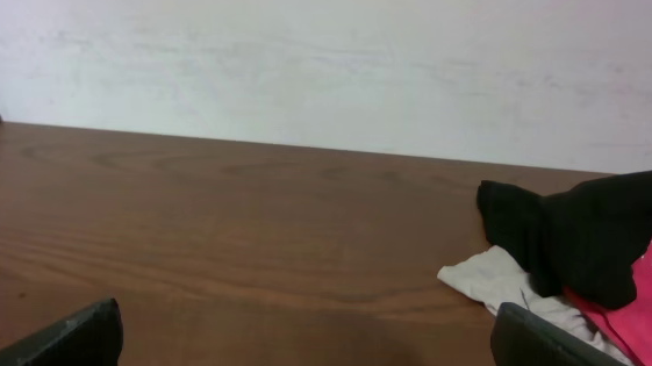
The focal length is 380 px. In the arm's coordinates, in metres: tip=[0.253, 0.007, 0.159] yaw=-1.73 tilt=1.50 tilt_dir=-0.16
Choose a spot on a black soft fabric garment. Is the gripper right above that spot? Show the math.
Black soft fabric garment: pixel (574, 234)
Spot straight below the gripper: below the picture
Error right in the picture ≈ 0.221 m
Error up in the picture ≈ 0.190 m
Picture right, in the arm's axes = (cos(yaw), sin(yaw)) = (cos(-1.73), sin(-1.73)) = (-0.159, -0.987)
Picture up, in the arm's axes = (-sin(yaw), cos(yaw)) = (0.987, -0.159)
Move = error right × picture right + error up × picture up = 0.221 × (-0.159, -0.987) + 0.190 × (0.987, -0.159) = (0.152, -0.248) m
Goal = tip + move = (0.253, 0.007) + (0.152, -0.248) = (0.405, -0.241) m
Length of the move = √(0.152² + (-0.248)²) = 0.291 m
Lined up (within 0.02 m)? 0.291 ≥ 0.02, so no
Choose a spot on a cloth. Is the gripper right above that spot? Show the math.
Cloth: pixel (489, 278)
Spot straight below the gripper: below the picture
Error right in the picture ≈ 0.173 m
Error up in the picture ≈ 0.210 m
Picture right, in the arm's axes = (cos(yaw), sin(yaw)) = (cos(-1.73), sin(-1.73)) = (-0.159, -0.987)
Picture up, in the arm's axes = (-sin(yaw), cos(yaw)) = (0.987, -0.159)
Move = error right × picture right + error up × picture up = 0.173 × (-0.159, -0.987) + 0.210 × (0.987, -0.159) = (0.180, -0.204) m
Goal = tip + move = (0.253, 0.007) + (0.180, -0.204) = (0.433, -0.197) m
Length of the move = √(0.180² + (-0.204)²) = 0.272 m
Lined up (within 0.02 m)? 0.272 ≥ 0.02, so no
